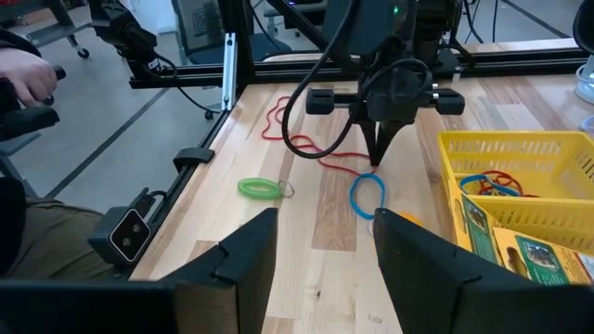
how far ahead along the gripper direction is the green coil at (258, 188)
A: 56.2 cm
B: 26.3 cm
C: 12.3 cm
B
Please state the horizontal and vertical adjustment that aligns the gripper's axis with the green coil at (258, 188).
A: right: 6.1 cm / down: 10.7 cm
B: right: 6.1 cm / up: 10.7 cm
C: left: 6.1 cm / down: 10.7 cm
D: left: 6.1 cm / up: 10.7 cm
C
